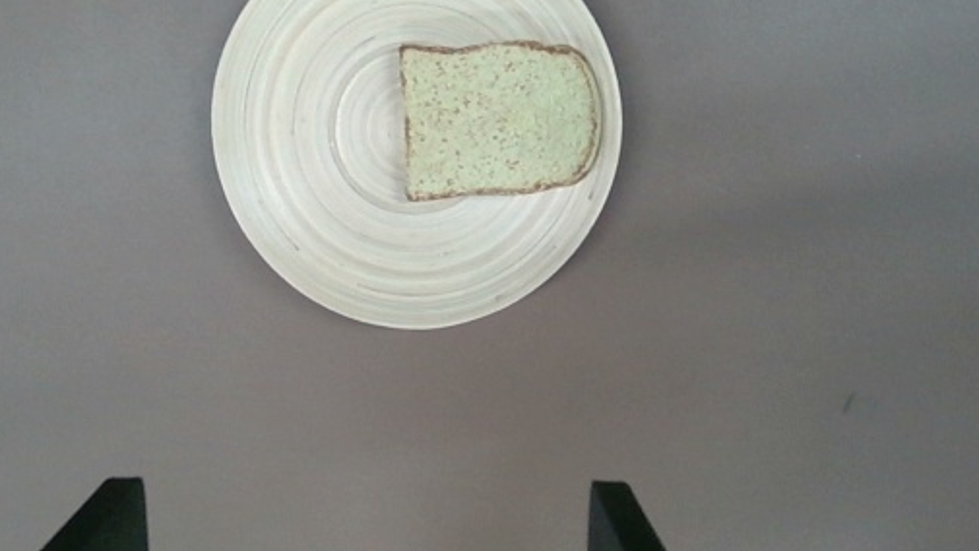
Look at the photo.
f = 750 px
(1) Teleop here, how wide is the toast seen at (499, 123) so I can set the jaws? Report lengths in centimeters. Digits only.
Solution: 14.1
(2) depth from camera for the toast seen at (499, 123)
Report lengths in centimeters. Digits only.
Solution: 54.8
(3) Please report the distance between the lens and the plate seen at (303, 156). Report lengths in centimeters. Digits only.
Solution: 58.7
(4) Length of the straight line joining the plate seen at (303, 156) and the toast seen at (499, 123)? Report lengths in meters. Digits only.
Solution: 0.155
